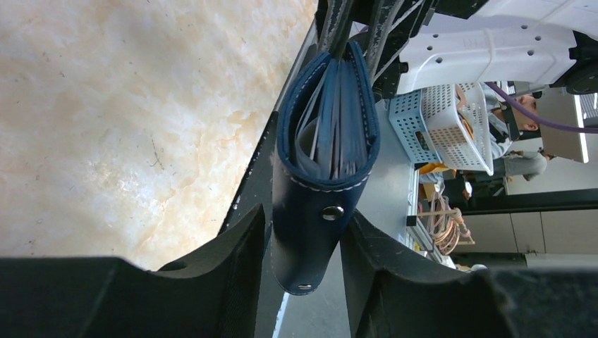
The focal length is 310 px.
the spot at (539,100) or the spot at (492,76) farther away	The spot at (539,100)
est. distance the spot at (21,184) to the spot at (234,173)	0.18 m
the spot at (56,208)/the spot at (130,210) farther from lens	The spot at (130,210)
